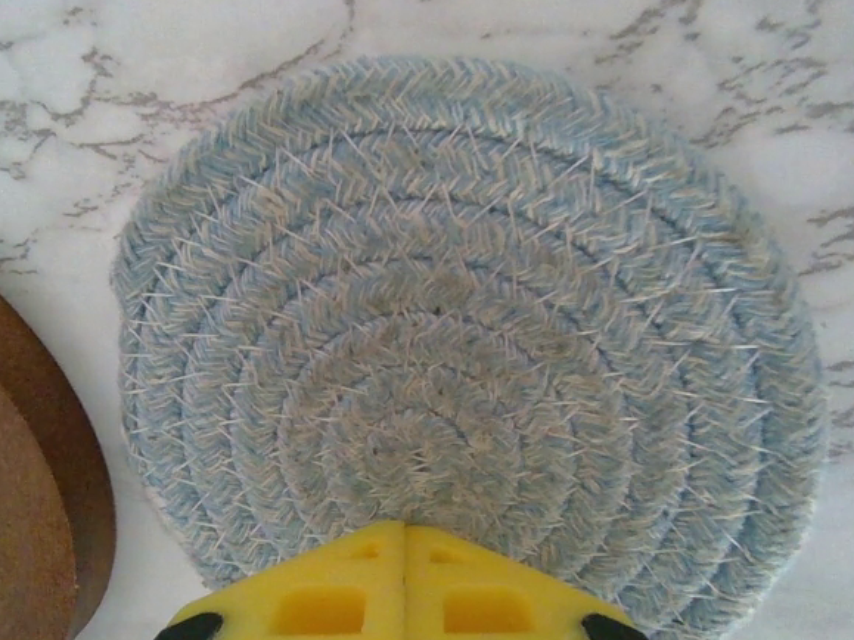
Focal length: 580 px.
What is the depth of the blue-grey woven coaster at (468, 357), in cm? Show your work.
Physical span ~ 10.5 cm
Edges: (114, 283), (823, 401)
Span in the image = sqrt((823 - 114)**2 + (401 - 283)**2) = 719 px
Depth = focal length * physical span / span in the image = 580 * 10.5 / 719 = 8.5 cm
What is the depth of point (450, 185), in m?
0.075
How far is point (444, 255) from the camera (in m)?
0.078
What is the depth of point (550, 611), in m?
0.065
